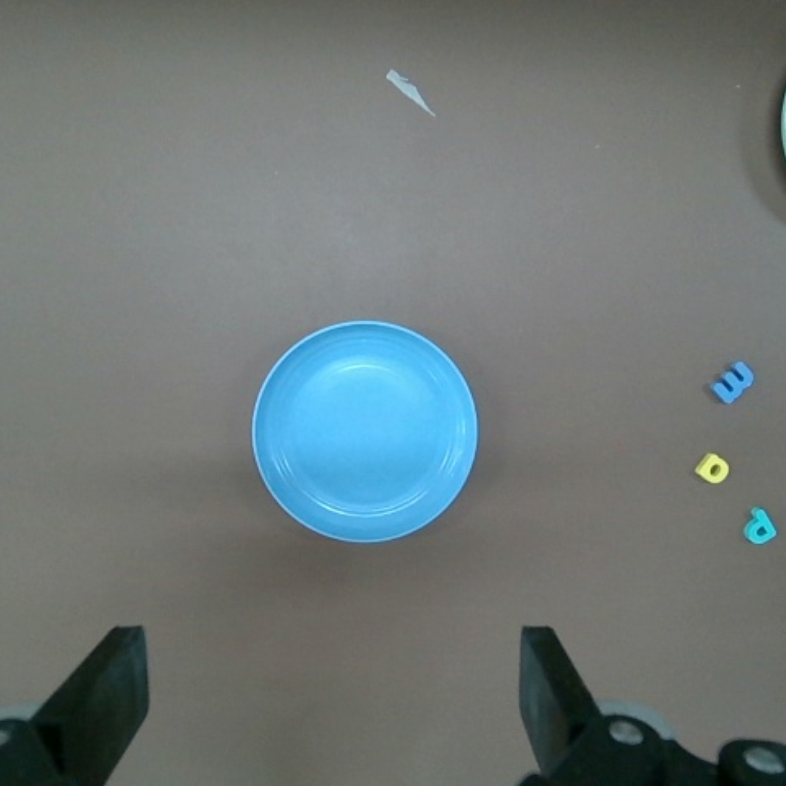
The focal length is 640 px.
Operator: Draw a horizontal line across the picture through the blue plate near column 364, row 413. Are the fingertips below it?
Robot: yes
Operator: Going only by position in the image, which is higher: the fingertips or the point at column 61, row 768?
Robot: the fingertips
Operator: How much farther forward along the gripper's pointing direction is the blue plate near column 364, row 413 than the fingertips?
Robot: 0.415 m
